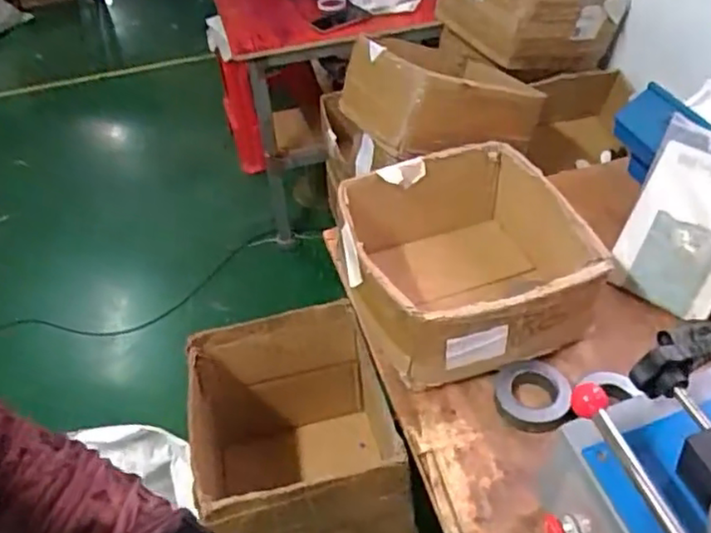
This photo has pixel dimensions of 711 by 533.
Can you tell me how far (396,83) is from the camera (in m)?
1.242

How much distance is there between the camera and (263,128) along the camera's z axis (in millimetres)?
1972

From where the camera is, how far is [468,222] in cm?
115.6

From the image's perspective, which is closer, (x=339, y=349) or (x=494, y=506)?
(x=494, y=506)

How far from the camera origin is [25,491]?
1.243 ft

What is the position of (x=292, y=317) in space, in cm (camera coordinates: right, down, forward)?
(-10.4, 8.5, 108.1)

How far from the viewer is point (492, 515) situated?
82.2 cm

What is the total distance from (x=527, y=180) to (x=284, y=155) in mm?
1046

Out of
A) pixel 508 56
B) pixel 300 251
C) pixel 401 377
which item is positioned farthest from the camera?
pixel 300 251

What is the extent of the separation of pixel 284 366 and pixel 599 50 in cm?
108.2

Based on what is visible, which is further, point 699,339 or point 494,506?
point 699,339

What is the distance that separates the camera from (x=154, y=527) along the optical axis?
376 millimetres

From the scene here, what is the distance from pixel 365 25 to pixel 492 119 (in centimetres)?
64.8

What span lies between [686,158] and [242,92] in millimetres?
1574

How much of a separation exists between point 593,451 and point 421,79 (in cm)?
73.5

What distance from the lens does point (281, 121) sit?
2.075m

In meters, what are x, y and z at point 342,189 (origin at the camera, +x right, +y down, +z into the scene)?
(-0.020, -0.122, 1.031)

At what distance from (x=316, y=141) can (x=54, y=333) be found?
0.963 meters

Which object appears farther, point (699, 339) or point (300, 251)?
point (300, 251)

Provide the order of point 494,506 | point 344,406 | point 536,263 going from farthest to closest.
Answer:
point 344,406 > point 536,263 > point 494,506

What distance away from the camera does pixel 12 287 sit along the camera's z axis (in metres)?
2.027

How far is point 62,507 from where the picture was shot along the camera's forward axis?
0.379 metres

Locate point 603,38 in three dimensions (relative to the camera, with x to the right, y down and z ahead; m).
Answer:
(0.583, -0.536, 1.532)
